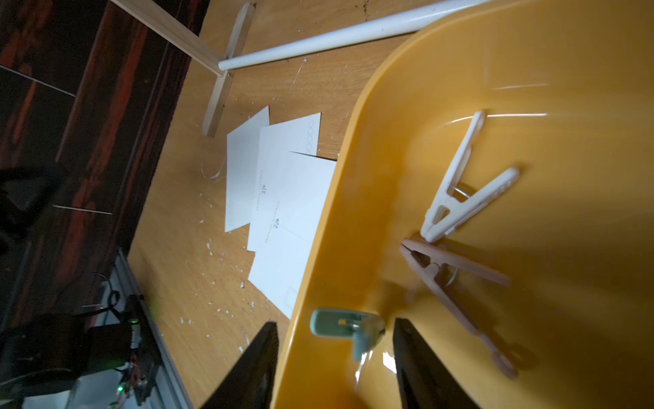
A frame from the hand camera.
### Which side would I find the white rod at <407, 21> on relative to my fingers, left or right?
Right

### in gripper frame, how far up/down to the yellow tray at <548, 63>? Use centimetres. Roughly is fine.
Up by 9 centimetres

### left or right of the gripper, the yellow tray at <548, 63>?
Right

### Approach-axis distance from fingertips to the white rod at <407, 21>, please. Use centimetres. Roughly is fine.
16 centimetres

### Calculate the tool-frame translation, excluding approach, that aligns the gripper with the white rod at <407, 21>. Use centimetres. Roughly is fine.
Right by 6 centimetres / up by 13 centimetres

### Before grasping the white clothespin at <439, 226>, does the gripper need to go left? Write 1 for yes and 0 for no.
0

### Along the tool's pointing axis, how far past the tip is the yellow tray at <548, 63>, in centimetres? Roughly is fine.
6 centimetres

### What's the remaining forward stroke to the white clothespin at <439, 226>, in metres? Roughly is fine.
0.06 metres

